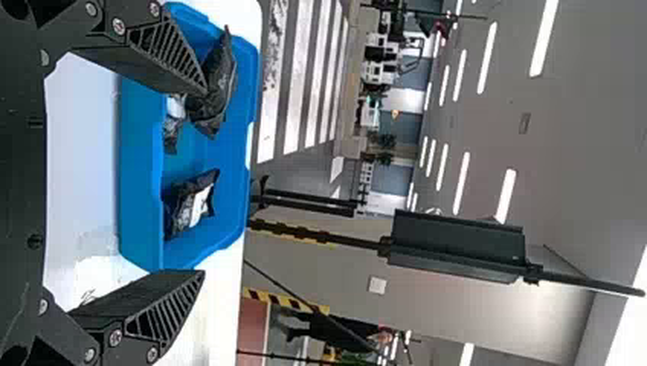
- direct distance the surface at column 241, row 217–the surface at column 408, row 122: 11.41 m
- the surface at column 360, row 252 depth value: 2.68 m
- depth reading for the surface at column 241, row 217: 0.58 m
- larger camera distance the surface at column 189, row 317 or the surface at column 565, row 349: The surface at column 565, row 349
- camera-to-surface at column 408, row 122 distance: 11.37 m
